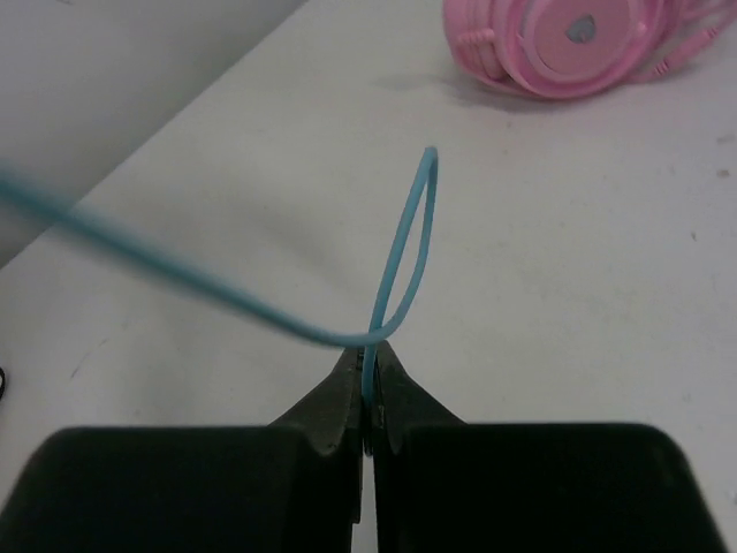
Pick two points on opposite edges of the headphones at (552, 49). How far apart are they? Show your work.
True size ≈ 15.8 cm
Edge pixels: (450, 49), (704, 49)
Apparent size = 704 - 450 = 254 px
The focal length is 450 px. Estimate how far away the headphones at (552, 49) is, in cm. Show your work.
Distance = focal length · true size / apparent size = 450 · 15.8 / 254 = 28.0 cm
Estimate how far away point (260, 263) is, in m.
0.355
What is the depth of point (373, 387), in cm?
10.1
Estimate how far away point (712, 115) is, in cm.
27.4
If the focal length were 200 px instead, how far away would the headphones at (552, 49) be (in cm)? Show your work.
Distance = focal length · true size / apparent size = 200 · 15.8 / 254 = 12.4 cm
